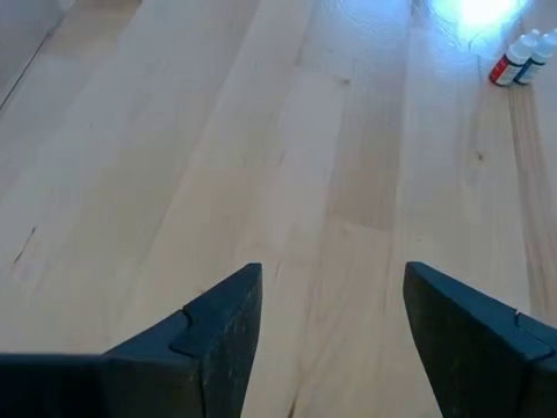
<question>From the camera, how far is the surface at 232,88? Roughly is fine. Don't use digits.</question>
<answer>Twenty-nine centimetres.</answer>
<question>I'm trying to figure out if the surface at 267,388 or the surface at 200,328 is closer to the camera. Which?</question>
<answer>The surface at 200,328.</answer>
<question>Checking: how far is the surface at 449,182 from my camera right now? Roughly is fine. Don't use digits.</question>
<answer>Twenty-seven centimetres.</answer>
